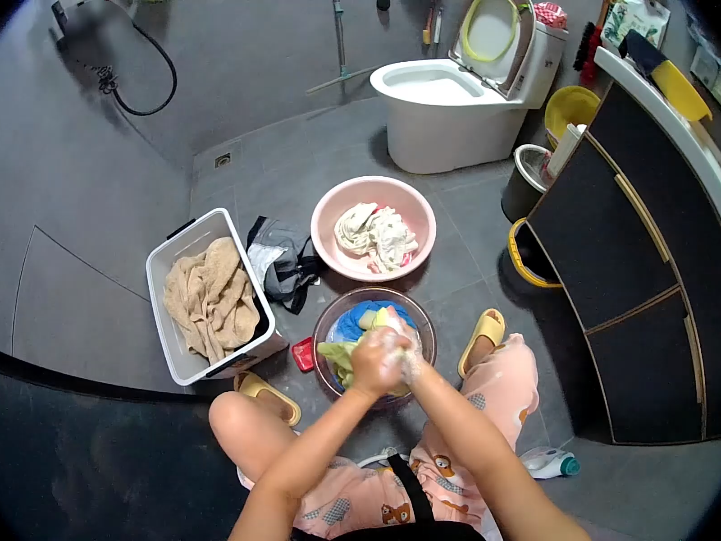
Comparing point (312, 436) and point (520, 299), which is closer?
point (312, 436)

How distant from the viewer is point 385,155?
1.196 metres

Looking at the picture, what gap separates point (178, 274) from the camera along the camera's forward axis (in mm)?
692

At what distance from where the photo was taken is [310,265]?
93.7 cm

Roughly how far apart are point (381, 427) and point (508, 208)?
945 millimetres

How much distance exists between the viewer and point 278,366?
828 mm

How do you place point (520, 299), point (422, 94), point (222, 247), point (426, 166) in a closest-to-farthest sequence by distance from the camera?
point (222, 247)
point (422, 94)
point (520, 299)
point (426, 166)

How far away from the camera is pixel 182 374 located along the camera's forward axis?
1159 mm

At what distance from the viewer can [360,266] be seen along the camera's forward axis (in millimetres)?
943

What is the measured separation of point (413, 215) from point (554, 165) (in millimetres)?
506

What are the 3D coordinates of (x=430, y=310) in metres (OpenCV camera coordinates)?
(0.235, 0.135, 0.910)

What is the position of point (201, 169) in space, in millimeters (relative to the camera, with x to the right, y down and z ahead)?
(-846, -546, 1236)

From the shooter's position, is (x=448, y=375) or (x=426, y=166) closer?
(x=448, y=375)

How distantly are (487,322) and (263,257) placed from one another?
76.3 centimetres

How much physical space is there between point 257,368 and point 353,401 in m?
0.576

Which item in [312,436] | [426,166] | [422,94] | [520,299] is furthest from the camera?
[426,166]

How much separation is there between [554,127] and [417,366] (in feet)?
3.557

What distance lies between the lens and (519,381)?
35.7cm

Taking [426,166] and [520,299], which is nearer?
[520,299]

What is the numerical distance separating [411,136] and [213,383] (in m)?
1.273

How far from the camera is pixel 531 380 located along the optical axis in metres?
0.358

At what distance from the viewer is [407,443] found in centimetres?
73.8

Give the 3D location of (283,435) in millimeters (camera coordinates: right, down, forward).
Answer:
(-118, 256, 362)
